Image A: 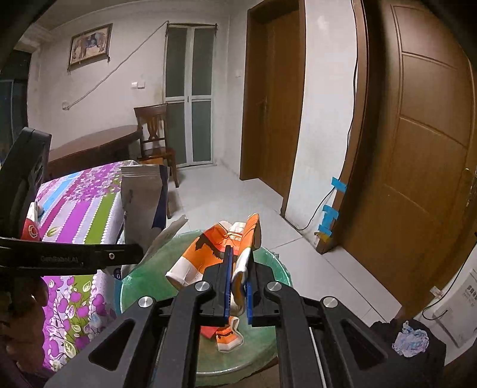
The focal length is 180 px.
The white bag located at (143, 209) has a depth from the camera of 13.4 cm.
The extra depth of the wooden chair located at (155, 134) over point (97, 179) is 147.1 cm.
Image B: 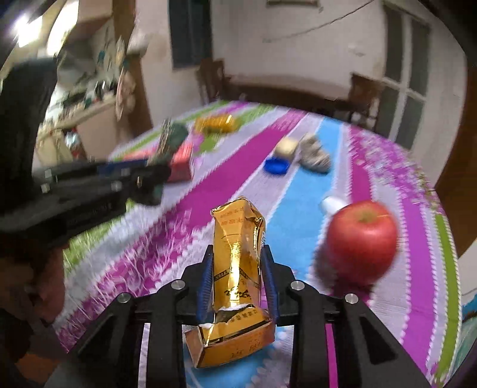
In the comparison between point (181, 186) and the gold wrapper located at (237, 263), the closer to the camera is the gold wrapper located at (237, 263).
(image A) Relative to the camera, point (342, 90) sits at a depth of 75.3 cm.
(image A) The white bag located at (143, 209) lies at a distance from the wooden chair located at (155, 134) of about 219.2 cm.
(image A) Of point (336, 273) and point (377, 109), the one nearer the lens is point (377, 109).
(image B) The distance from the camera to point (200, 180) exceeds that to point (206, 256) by 15.5 cm.
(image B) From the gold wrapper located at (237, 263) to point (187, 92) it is 188.0 cm.
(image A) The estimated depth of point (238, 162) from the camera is 216.7 cm.
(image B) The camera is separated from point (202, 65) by 134.3 cm.
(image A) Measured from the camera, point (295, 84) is 128.0 cm away.
